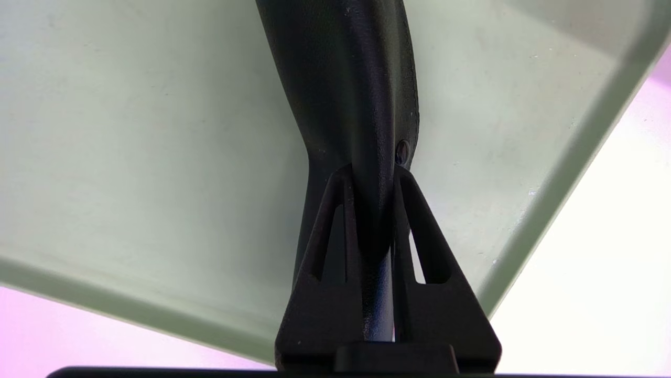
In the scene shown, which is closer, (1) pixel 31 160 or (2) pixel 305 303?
(2) pixel 305 303

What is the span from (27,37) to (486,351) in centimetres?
21.7

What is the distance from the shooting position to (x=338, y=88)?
10.7 centimetres

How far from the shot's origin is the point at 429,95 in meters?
0.17

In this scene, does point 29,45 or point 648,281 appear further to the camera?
point 648,281

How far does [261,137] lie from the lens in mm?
171

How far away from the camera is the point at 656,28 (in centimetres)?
15.8

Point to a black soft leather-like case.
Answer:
[341, 69]

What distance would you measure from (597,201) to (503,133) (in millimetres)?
71

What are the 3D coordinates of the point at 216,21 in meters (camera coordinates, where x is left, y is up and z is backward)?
(0.055, 0.077, -0.154)

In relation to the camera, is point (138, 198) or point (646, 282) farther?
point (646, 282)

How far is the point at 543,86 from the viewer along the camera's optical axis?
0.17m

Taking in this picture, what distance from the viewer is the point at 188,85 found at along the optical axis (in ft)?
0.53

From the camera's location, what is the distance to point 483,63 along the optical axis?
0.533 feet

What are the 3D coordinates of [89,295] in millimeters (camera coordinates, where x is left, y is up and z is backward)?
(143, -60, -194)

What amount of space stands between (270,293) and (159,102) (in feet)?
0.39

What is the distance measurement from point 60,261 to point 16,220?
0.03 meters

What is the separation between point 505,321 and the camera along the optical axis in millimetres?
210
